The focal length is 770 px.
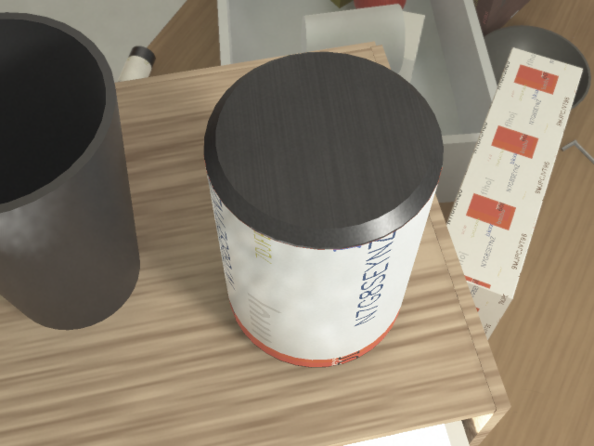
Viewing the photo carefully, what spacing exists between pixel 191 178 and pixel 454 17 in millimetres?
682

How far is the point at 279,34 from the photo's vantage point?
103.1 centimetres

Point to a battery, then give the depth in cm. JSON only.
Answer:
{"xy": [137, 64], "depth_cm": 96.6}

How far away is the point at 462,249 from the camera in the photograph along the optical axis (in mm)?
517

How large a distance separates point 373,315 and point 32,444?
14.1 cm

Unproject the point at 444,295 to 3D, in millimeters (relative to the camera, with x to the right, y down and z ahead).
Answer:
(63, 31, 327)

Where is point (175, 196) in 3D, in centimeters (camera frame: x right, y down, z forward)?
(-5.6, -1.2, 35.1)

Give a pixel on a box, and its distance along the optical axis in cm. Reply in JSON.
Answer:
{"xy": [510, 177], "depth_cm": 54.5}

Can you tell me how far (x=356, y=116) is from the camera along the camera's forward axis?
23.6 centimetres

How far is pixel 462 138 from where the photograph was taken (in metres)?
0.802

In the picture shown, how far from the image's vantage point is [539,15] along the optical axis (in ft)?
3.462

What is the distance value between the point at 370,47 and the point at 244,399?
7.66 inches

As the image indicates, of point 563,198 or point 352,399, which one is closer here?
point 352,399

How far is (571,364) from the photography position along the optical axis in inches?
31.70

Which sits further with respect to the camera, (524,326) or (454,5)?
(454,5)

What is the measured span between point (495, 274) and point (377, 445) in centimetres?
14.2

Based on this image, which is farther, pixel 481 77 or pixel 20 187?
pixel 481 77

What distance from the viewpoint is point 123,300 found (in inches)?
12.66

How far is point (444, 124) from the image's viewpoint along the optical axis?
95.8 cm
